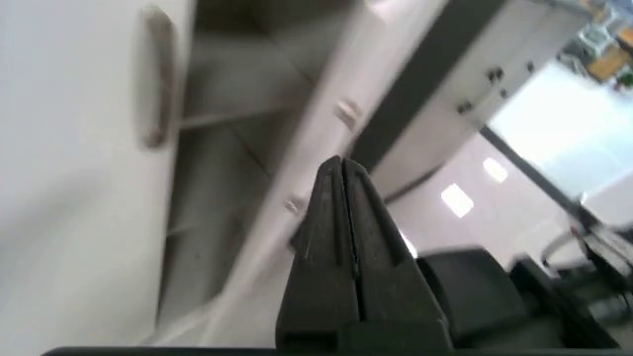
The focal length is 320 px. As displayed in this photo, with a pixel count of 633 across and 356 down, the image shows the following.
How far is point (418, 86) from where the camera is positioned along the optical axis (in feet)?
1.805

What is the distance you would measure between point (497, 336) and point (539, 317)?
0.157 ft

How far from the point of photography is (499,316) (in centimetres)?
29.6

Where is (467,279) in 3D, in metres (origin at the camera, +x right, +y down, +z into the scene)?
(0.150, 0.095, 0.316)

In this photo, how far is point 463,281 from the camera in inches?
12.36

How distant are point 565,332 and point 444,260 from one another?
12.0cm

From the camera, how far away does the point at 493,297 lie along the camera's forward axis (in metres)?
0.308

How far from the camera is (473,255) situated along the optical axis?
34.0 centimetres

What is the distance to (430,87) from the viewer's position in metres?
0.545

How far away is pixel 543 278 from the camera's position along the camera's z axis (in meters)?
0.315

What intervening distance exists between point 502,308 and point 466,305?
37 mm

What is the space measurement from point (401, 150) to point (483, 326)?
479 mm

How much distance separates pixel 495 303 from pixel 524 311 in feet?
0.094

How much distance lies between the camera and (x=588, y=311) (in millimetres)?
287

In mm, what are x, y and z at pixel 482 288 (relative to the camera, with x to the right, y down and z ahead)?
(164, 103, 313)

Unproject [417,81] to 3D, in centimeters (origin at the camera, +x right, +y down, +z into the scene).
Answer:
(17.5, -17.3, 54.6)

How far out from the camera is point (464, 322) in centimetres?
28.6
